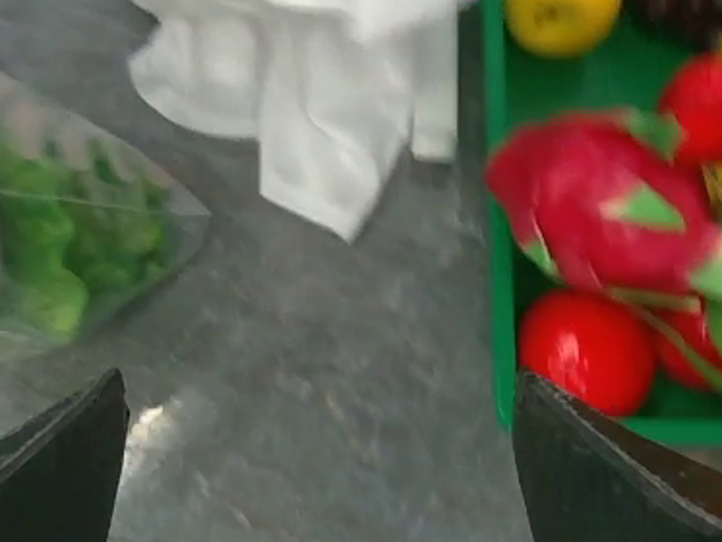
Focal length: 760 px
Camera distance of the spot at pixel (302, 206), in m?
About 0.504 m
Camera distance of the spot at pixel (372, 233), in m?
About 0.508 m
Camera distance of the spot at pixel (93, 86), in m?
About 0.545 m
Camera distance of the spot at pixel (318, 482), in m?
About 0.451 m
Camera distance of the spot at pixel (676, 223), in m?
About 0.364 m
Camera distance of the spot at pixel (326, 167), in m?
About 0.509 m
